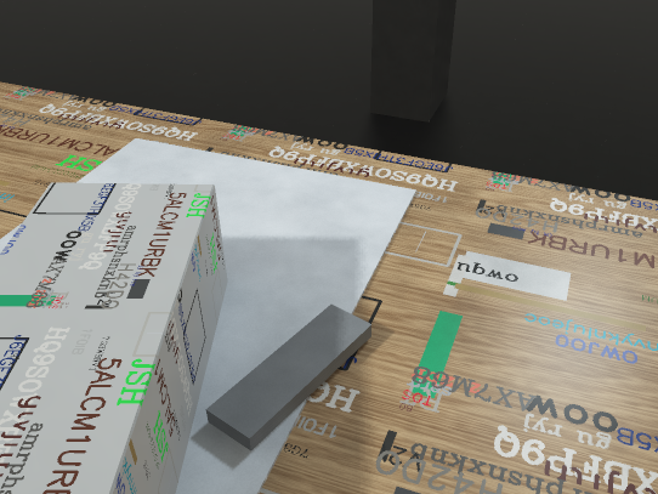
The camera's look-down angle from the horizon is 36°.
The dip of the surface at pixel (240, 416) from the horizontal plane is 0°.
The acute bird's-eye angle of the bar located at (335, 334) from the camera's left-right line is 52°.
